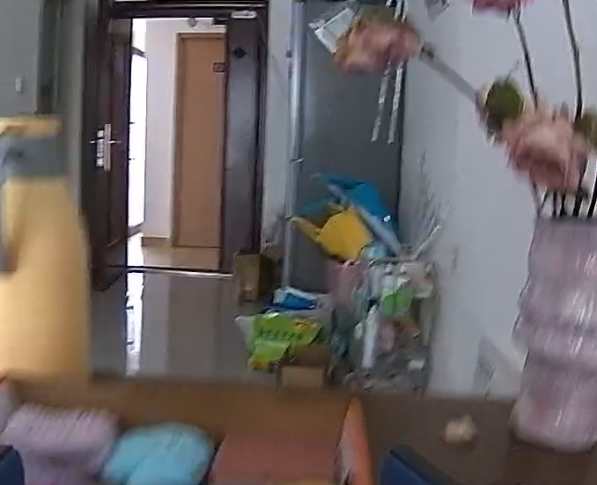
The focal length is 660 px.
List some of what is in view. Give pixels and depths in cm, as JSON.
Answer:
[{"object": "small crumpled scrap", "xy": [458, 431], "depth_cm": 66.5}]

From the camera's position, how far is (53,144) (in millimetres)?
633

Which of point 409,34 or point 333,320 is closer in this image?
point 409,34

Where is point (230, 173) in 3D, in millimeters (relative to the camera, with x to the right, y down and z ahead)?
(-505, -516, 4899)

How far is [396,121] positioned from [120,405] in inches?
109.95

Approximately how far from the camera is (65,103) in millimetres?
4014

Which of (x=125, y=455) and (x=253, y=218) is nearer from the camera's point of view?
(x=125, y=455)

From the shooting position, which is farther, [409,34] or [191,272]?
[191,272]

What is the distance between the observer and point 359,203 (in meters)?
2.749

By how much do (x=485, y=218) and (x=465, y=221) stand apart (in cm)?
21.7

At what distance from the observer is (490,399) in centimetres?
77.7

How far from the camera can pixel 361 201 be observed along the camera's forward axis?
276.5 centimetres

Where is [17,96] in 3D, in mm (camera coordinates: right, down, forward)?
(-1452, -795, 3168)

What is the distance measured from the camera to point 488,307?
5.480 feet

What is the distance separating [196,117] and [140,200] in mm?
807

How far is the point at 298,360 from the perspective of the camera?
2.481m

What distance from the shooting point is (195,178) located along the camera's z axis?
5.149 m

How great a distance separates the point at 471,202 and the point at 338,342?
102.0 cm
